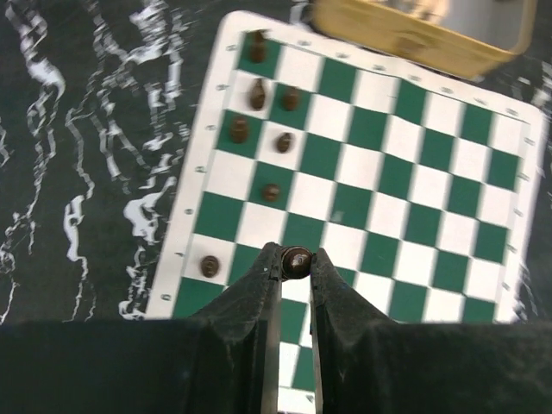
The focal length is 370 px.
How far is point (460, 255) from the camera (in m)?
0.36
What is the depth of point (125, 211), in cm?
30.6
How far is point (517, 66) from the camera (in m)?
0.38
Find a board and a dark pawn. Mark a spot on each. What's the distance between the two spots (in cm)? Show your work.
Board: at (406, 177), depth ~ 35.0 cm
Dark pawn: at (239, 128), depth ~ 31.4 cm
Gap in the image plane ~ 15.5 cm
Depth gap = 35.0 - 31.4 = 3.6 cm
Straight-line distance = sqrt(gap in the image plane**2 + depth gap**2) = sqrt(15.5**2 + 3.6**2) = 15.9 cm
